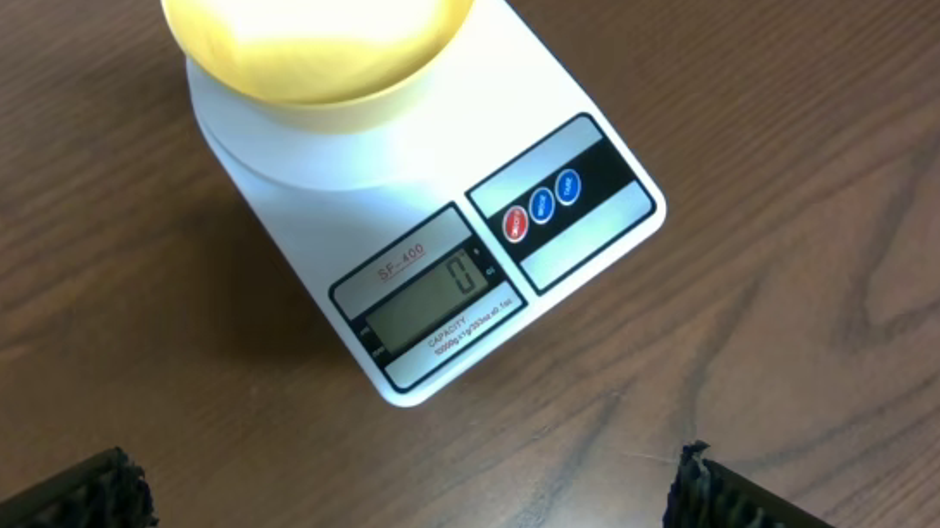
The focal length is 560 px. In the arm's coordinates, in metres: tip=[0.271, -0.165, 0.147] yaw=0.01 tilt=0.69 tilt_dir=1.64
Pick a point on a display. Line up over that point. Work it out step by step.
Display: pixel (451, 285)
Spot straight below the gripper: (425, 452)
Offset right in the image ≈ 0.011 m
Offset up in the image ≈ 0.069 m
Image right, in the arm's axes = (cos(yaw), sin(yaw)) = (cos(0.01), sin(0.01)) = (1.000, 0.010)
Image up, in the arm's axes = (-sin(yaw), cos(yaw)) = (-0.010, 1.000)
Move = offset right * image right + offset up * image up = 0.011 * (1.000, 0.010) + 0.069 * (-0.010, 1.000) = (0.010, 0.069) m
Target = tip + move = (0.271, -0.165) + (0.010, 0.069) = (0.281, -0.096) m
Length of the move = sqrt(0.010^2 + 0.069^2) = 0.070 m
Lined up before the move (within 0.02 m)? 0.070 >= 0.02, so no
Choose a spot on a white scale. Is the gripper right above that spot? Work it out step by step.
White scale: pixel (447, 216)
Spot straight below the gripper: (425, 452)
Offset right in the image ≈ 0.010 m
Offset up in the image ≈ 0.099 m
Image right, in the arm's axes = (cos(yaw), sin(yaw)) = (cos(0.01), sin(0.01)) = (1.000, 0.010)
Image up, in the arm's axes = (-sin(yaw), cos(yaw)) = (-0.010, 1.000)
Move = offset right * image right + offset up * image up = 0.010 * (1.000, 0.010) + 0.099 * (-0.010, 1.000) = (0.009, 0.099) m
Target = tip + move = (0.271, -0.165) + (0.009, 0.099) = (0.280, -0.066) m
Length of the move = sqrt(0.009^2 + 0.099^2) = 0.099 m
Lined up (within 0.02 m)? 0.099 >= 0.02, so no
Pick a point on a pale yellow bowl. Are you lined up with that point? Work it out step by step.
Pale yellow bowl: pixel (321, 49)
Spot straight below the gripper: (425, 452)
Offset right in the image ≈ -0.043 m
Offset up in the image ≈ 0.166 m
Image right, in the arm's axes = (cos(yaw), sin(yaw)) = (cos(0.01), sin(0.01)) = (1.000, 0.010)
Image up, in the arm's axes = (-sin(yaw), cos(yaw)) = (-0.010, 1.000)
Move = offset right * image right + offset up * image up = -0.043 * (1.000, 0.010) + 0.166 * (-0.010, 1.000) = (-0.045, 0.166) m
Target = tip + move = (0.271, -0.165) + (-0.045, 0.166) = (0.226, 0.001) m
Length of the move = sqrt((-0.045)^2 + 0.166^2) = 0.172 m
Lined up (within 0.02 m)? 0.172 >= 0.02, so no
